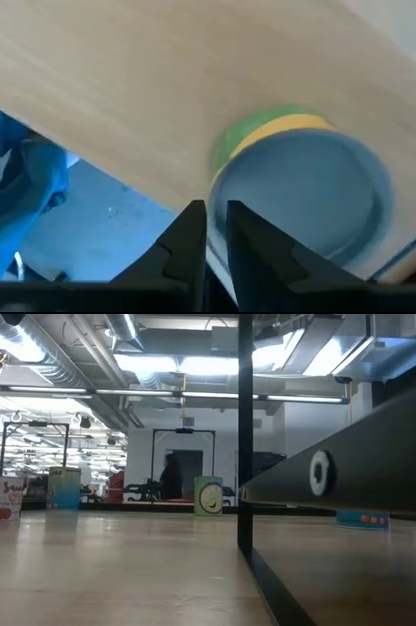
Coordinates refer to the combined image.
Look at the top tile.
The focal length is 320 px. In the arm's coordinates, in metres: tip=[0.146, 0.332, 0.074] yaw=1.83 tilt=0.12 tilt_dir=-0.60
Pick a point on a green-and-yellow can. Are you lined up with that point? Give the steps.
Green-and-yellow can: pixel (300, 191)
Going straight down, the gripper lands at: (219, 174)
Error right in the picture ≈ 0.034 m
Error up in the picture ≈ -0.008 m
Picture right, in the arm's axes = (cos(yaw), sin(yaw)) = (cos(1.83), sin(1.83)) = (-0.256, 0.967)
Picture up, in the arm's axes = (-sin(yaw), cos(yaw)) = (-0.967, -0.256)
Move = error right · picture right + error up · picture up = 0.034 · (-0.256, 0.967) + (-0.008) · (-0.967, -0.256) = (-0.001, 0.035) m
Target = tip + move = (0.146, 0.332) + (-0.001, 0.035) = (0.145, 0.367) m
Distance to move = √((-0.001)² + 0.035²) = 0.035 m
Lined up (within 0.02 m)? 0.035 ≥ 0.02, so no
